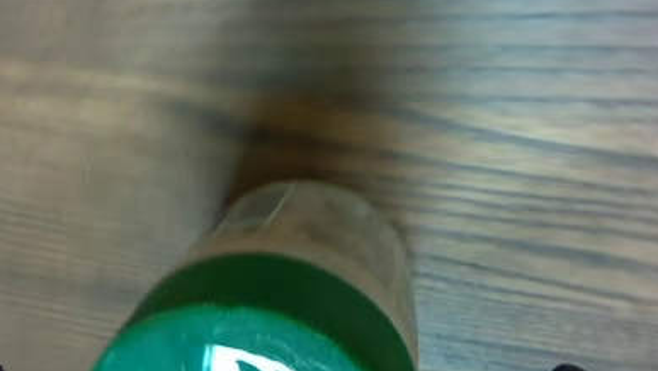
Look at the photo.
Operator: Is point column 152, row 106 more remote from the camera than point column 344, row 223? True or false?
Robot: true
Operator: Report the depth value at point column 332, row 84. In cm, please.
Robot: Roughly 16.5 centimeters.
Operator: How far back from the lens is point column 323, row 288 in cm?
Robot: About 10.3 centimeters.
Operator: How far away does point column 432, row 211 sit from the point where this was shot in cm?
Robot: Roughly 17.2 centimeters.
Operator: Looking at this photo, what's the depth of point column 169, row 257 in cm?
Robot: Looks like 18.5 centimeters.
Operator: How far back from the lens is point column 415, row 232 in cm?
Robot: Depth: 17.4 centimeters.
Operator: How much is the distance from point column 344, row 223 to point column 415, row 232 in cm?
Robot: ~4.0 centimeters
